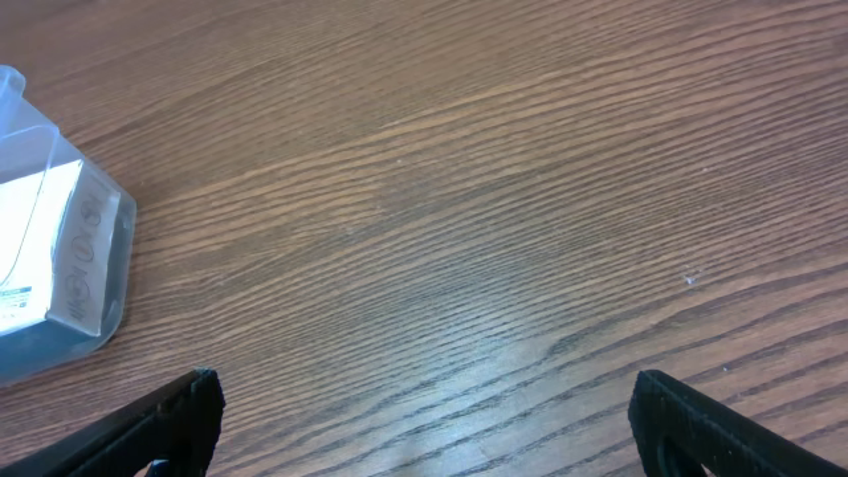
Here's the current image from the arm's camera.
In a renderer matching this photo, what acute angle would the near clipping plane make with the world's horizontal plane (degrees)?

33 deg

